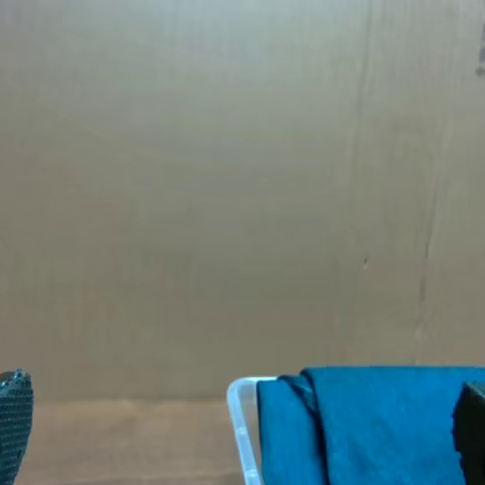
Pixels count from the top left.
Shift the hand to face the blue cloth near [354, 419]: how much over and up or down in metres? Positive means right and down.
(+0.094, +0.219)
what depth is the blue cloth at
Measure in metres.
0.364
